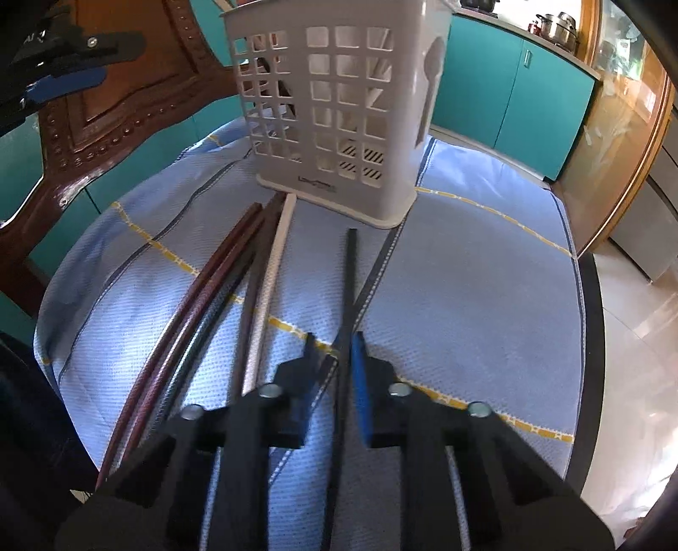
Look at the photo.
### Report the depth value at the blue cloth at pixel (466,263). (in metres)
Approximately 0.159 metres.

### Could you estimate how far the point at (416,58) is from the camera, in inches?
Approximately 3.3 inches.

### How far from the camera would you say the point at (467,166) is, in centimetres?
Approximately 23.0 centimetres.

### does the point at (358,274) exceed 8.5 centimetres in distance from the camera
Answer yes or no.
Yes.

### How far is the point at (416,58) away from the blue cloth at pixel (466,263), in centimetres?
Approximately 12.8 centimetres.

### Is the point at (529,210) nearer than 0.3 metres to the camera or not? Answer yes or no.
Yes.

